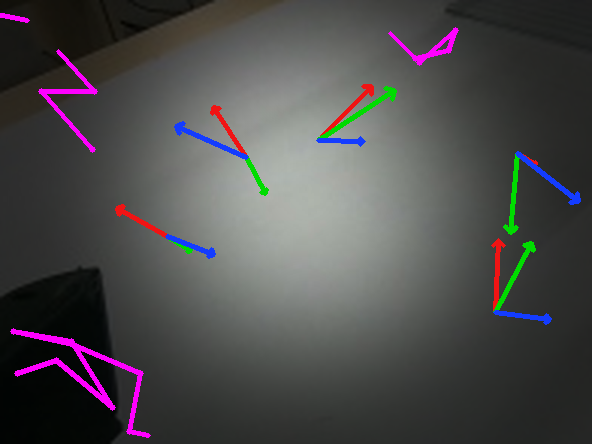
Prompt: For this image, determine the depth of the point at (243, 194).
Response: It's roughly 13 inches from the lens.

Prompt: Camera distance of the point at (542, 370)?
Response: That's 9 inches.

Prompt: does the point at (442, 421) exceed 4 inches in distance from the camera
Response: yep

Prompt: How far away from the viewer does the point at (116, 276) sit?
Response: Close to 11 inches.

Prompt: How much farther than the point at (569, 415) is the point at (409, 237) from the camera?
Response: The point at (409, 237) sits 3 inches further back.

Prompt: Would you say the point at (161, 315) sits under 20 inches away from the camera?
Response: yep

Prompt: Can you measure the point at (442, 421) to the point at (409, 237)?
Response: Close to 4 inches.

